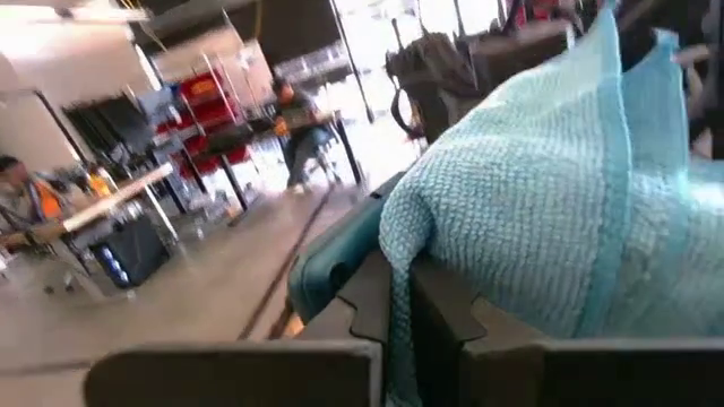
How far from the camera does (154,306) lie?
120.17 inches

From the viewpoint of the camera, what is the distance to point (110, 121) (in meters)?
3.283

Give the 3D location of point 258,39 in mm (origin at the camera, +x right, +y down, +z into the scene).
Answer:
(-1000, -1569, 3408)

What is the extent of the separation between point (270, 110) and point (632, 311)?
12.180 feet

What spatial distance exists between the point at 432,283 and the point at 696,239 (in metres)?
0.067

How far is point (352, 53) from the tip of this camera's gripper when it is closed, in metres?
3.498

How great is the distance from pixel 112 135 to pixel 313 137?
1818 millimetres

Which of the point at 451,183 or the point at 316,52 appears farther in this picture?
the point at 316,52

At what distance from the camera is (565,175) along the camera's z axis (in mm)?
92

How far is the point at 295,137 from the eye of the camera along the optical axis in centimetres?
367.9

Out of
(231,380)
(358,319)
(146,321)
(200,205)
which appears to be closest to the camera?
(231,380)

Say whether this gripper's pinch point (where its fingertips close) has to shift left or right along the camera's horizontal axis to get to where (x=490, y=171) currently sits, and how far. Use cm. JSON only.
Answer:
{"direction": "right", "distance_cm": 2.2}

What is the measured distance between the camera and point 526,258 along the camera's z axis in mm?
91

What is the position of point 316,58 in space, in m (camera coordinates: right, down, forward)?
(-0.455, -1.372, 3.376)

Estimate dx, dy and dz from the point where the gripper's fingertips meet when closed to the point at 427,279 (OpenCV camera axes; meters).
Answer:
(0.004, -0.003, -0.028)

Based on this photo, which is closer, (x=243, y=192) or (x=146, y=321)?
(x=146, y=321)

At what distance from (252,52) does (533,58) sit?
3.727 metres

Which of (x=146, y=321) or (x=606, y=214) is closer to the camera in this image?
(x=606, y=214)

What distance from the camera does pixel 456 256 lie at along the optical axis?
94mm

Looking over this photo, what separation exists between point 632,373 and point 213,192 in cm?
468.9

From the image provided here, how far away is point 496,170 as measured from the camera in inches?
3.70

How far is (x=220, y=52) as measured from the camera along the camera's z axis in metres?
3.573

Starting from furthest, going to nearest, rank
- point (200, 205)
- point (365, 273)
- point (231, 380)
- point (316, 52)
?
point (200, 205) > point (316, 52) > point (365, 273) > point (231, 380)

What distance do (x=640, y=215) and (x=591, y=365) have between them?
73mm

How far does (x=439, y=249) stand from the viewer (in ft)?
0.314

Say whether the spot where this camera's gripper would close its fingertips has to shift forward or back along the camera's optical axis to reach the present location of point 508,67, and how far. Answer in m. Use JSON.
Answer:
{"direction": "forward", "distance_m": 0.151}

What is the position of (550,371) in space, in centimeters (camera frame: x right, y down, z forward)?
(1.8, 1.6, 3.5)
